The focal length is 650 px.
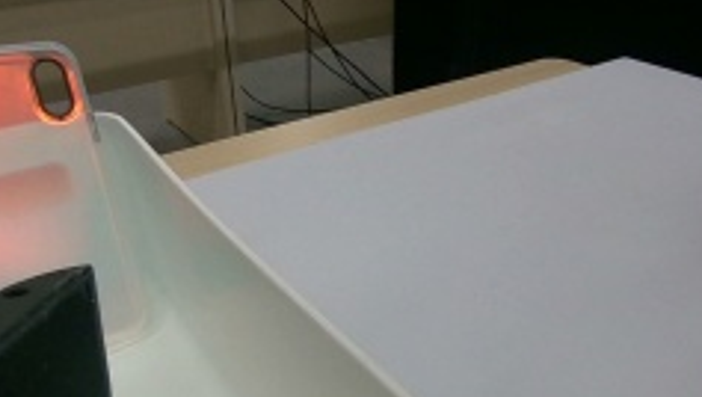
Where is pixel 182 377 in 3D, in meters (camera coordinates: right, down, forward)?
(-0.079, 0.084, 0.296)

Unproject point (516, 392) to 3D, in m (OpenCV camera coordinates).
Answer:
(0.076, 0.089, 0.287)

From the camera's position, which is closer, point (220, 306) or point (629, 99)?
point (220, 306)

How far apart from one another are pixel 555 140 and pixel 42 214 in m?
0.39

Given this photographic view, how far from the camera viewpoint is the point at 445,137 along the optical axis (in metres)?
0.54

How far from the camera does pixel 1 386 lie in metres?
0.07

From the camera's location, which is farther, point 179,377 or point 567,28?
point 567,28

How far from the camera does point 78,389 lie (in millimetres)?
82

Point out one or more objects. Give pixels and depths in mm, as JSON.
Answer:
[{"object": "phone case", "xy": [19, 188], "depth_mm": 318}]

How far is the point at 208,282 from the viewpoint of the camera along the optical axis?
10.41 inches

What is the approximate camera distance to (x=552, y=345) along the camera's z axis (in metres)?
0.32

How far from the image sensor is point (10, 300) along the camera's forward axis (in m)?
0.08

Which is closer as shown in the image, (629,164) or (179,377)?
(179,377)

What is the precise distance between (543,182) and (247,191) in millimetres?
215

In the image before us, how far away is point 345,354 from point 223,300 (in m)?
0.09

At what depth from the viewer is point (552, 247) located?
1.292ft

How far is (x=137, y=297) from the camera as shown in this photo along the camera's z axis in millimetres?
326

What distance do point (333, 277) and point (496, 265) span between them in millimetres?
97
